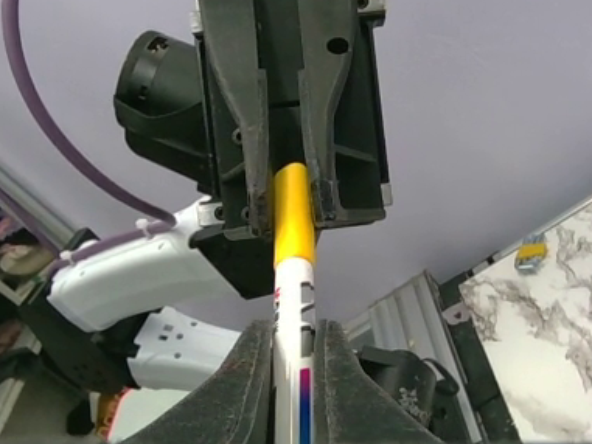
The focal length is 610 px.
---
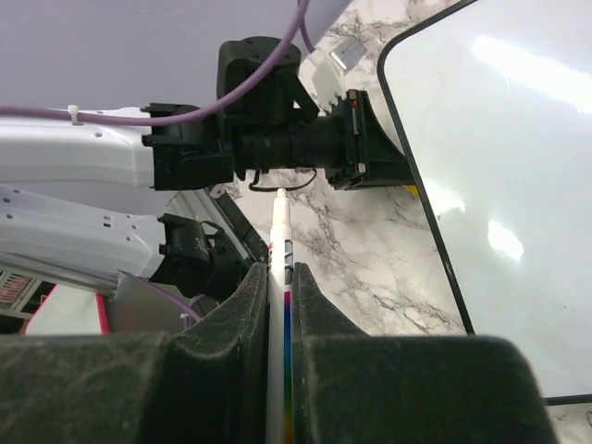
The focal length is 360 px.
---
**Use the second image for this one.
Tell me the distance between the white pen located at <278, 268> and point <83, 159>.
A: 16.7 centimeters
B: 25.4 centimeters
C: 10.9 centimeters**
B

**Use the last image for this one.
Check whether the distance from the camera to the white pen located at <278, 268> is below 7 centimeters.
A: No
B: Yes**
A

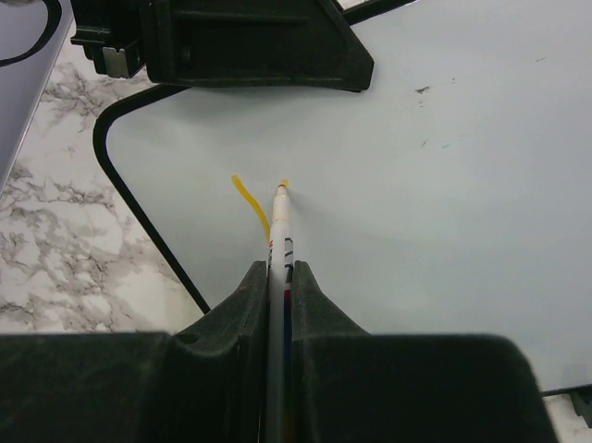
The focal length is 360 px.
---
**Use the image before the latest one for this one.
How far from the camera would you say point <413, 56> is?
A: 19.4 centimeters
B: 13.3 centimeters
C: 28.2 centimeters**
C

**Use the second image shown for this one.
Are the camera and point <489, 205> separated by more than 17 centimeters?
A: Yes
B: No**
A

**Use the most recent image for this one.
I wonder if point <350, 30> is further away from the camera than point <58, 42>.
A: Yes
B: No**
B

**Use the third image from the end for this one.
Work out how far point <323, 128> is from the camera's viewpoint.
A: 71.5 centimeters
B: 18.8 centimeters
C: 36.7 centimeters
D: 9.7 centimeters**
B

